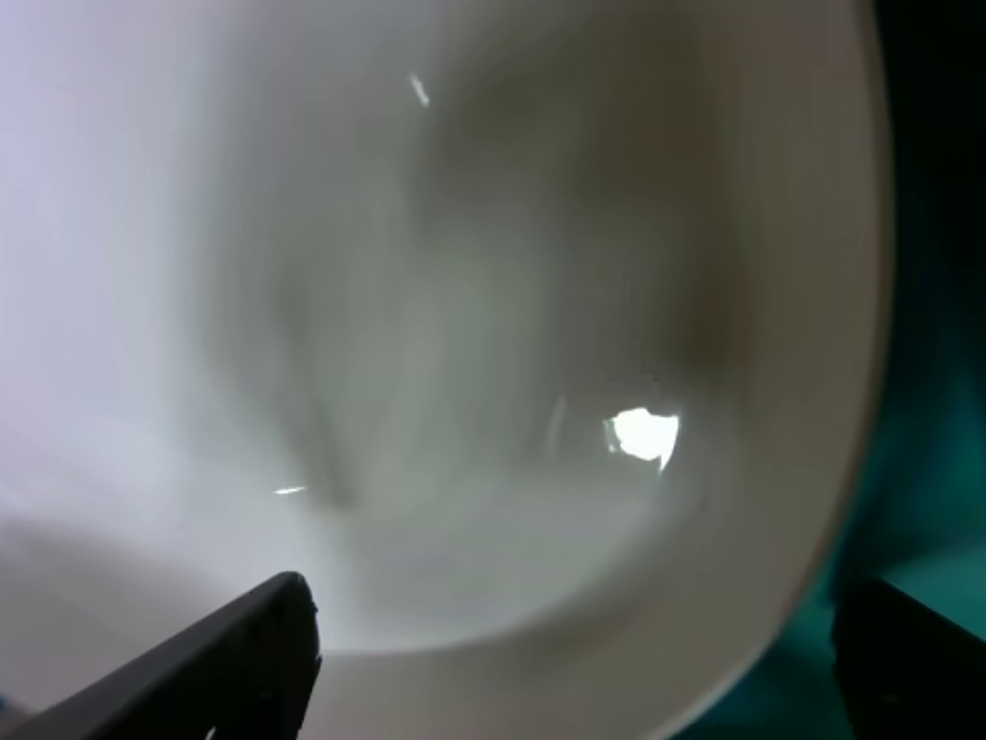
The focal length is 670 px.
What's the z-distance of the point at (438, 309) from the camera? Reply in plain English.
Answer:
The depth is 4 inches.
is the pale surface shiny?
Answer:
Yes, it's glossy
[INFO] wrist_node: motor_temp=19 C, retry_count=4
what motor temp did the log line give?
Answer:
The motor temp was 19 C.
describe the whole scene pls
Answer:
A smooth whitish surface with a curved rim fills most of the frame, with a bright reflection right of centre. Dark teal shows beyond the rim on the right, and two black gripper tips poke in at the lower left and lower right. The image is quite blurry.
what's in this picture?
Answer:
A blurry close-up of a glossy, pale, curved surface that looks like the inside of a dish or bowl, with dark gripper tips at the bottom edge.
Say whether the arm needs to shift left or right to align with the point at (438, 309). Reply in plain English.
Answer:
Confirmed: left.
